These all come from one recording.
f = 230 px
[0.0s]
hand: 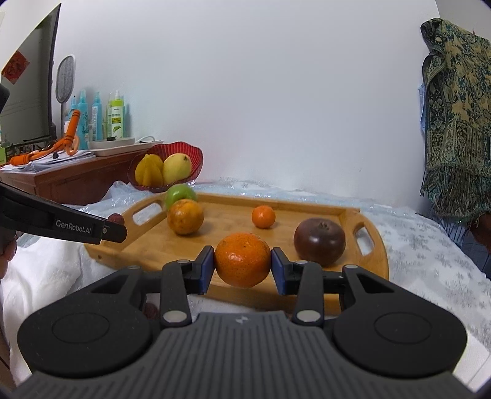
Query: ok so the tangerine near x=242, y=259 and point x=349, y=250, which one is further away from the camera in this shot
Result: Point x=349, y=250.
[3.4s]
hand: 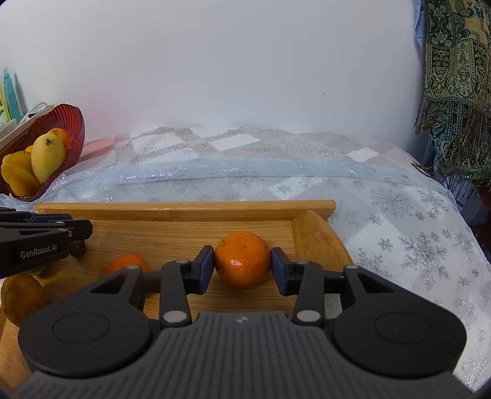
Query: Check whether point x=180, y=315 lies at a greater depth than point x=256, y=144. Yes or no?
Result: No.
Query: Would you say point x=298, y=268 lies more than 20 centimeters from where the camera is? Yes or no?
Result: No.
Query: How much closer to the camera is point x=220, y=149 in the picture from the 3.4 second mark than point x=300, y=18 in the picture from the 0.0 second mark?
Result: 19.0 centimeters.
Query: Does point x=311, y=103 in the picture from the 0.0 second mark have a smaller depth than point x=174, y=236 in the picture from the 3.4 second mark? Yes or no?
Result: No.
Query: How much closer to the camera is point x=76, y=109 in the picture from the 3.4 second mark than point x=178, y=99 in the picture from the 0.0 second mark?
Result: 43.3 centimeters.
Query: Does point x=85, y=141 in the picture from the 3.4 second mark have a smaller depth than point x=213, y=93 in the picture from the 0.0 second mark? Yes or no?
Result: Yes.
